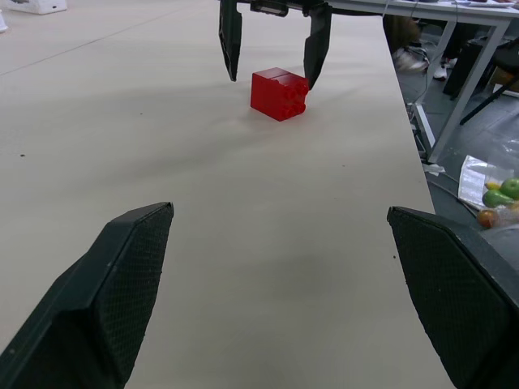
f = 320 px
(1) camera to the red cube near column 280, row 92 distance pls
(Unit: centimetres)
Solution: About 27 centimetres.
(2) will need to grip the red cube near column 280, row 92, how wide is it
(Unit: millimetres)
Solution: About 47 millimetres.
